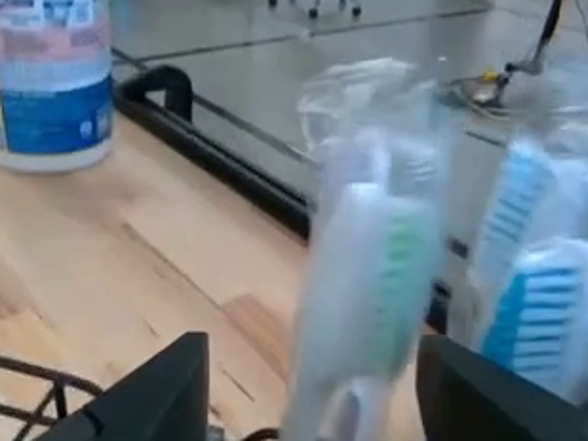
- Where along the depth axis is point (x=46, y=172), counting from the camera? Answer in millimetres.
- Around 480 millimetres.
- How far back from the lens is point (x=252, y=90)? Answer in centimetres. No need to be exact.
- 320 centimetres.
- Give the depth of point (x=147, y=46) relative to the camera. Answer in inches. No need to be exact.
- Approximately 142 inches.
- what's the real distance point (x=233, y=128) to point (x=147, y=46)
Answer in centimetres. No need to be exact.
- Close to 117 centimetres.
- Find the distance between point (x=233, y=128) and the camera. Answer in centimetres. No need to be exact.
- About 279 centimetres from the camera.
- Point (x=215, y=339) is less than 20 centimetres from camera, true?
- nope
